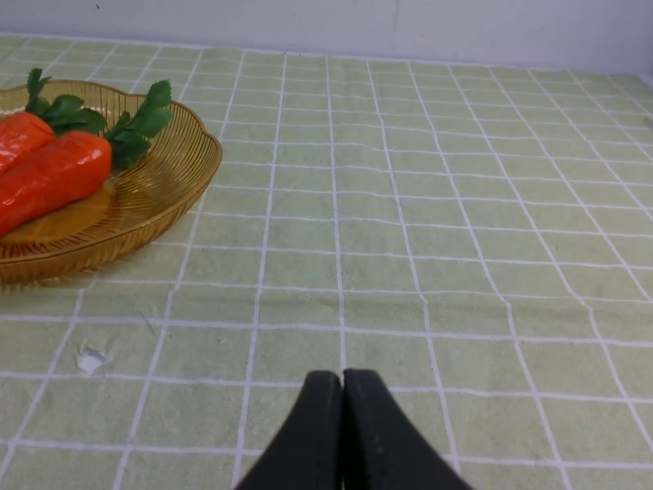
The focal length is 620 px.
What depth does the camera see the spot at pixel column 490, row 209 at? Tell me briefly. 46.1 cm.
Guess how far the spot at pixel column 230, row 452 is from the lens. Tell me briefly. 26.8 cm or so.
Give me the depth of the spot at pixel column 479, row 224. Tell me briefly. 44.1 cm.
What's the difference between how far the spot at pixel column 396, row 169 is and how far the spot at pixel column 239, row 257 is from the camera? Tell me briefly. That's about 11.6 cm.
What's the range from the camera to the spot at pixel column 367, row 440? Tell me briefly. It's roughly 8.8 cm from the lens.
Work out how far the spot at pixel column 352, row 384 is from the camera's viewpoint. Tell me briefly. About 10.7 cm from the camera.
